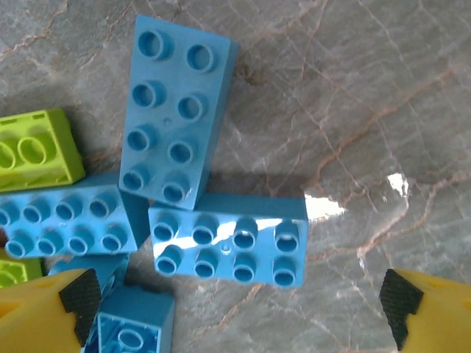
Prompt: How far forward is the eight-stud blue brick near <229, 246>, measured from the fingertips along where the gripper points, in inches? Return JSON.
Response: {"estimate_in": 0.9}

